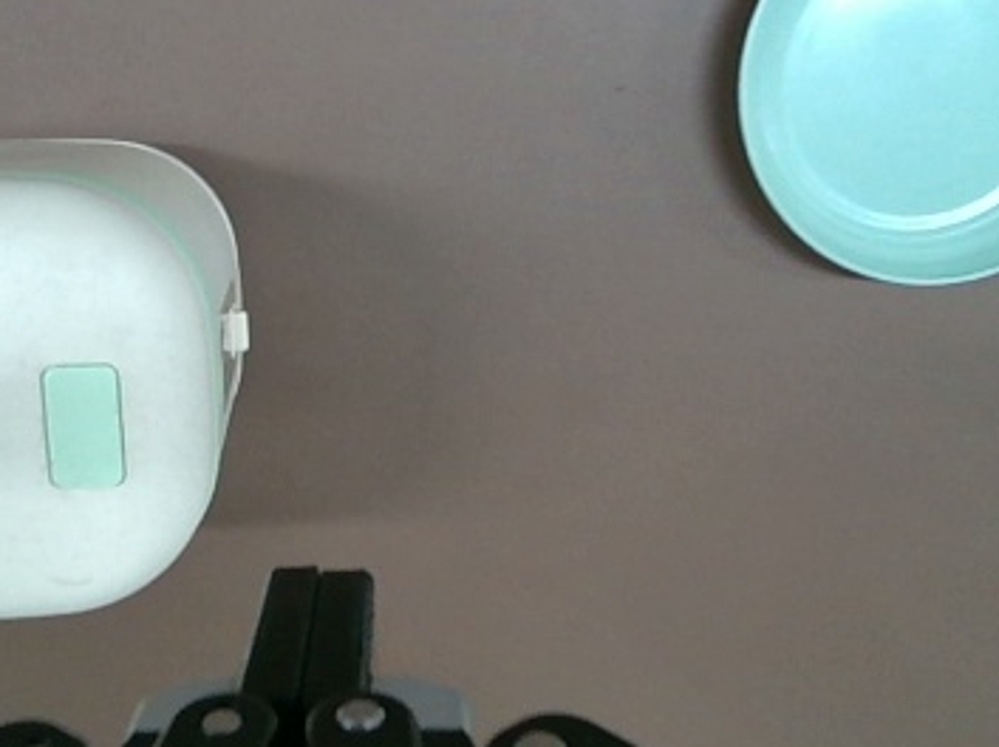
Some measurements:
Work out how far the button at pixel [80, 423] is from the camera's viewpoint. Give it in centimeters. approx. 36.4 centimeters
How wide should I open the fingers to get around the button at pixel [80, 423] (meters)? approx. 0.026 meters
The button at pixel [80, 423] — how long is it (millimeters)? approx. 44 millimeters
